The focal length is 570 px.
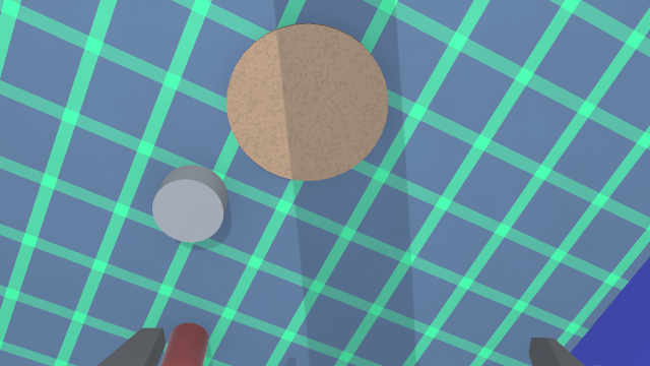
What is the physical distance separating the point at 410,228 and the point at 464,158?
0.062m

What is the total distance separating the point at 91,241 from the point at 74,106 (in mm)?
98

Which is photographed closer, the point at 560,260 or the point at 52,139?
the point at 52,139

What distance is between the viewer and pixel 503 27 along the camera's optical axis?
1.136 feet

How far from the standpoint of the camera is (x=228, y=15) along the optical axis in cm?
33.7

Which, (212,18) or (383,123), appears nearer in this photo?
(212,18)

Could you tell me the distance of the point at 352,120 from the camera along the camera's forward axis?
1.189 ft

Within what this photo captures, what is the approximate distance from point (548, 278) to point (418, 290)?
0.319ft

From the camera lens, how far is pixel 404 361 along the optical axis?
0.450 m

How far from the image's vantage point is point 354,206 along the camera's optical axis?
0.392 m

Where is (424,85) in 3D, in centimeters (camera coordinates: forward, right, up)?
(35.9, 6.3, 6.1)

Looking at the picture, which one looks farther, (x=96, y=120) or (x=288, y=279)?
(x=288, y=279)

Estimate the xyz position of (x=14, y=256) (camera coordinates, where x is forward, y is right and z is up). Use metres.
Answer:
(0.399, -0.218, -0.052)

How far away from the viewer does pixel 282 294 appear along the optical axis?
420 mm

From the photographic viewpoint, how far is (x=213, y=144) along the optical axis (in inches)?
14.57

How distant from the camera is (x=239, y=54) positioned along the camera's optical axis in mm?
347

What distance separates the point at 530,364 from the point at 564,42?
256mm

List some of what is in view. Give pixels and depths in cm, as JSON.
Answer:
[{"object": "coaster", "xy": [307, 102], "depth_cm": 35.7}, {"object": "cylinder", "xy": [190, 203], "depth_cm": 36.1}]
